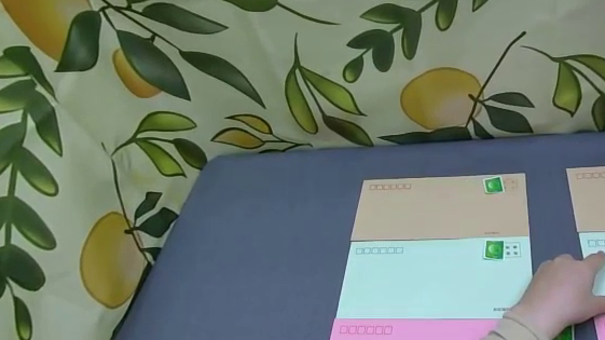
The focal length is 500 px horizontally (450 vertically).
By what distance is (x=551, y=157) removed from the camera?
0.618 m

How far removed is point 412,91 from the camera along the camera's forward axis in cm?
63.4

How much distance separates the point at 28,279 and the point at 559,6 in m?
0.599

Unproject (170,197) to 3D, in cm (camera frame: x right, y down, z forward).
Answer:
(-17.4, 4.2, 75.0)

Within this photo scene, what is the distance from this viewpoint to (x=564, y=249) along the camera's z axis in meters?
0.523

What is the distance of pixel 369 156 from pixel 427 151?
8.6 cm

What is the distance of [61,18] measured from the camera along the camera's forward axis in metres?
0.588

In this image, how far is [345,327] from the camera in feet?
1.832

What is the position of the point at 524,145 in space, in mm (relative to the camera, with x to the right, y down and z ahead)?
(310, -38, 654)

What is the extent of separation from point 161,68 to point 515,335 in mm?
568

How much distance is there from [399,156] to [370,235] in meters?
0.150

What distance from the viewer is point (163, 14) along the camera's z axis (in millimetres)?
644

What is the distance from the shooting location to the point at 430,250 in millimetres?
588

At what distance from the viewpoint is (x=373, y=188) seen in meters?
0.686

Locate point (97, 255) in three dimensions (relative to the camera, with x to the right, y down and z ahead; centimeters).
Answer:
(-21.2, 10.2, 60.6)

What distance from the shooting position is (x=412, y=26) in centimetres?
54.6
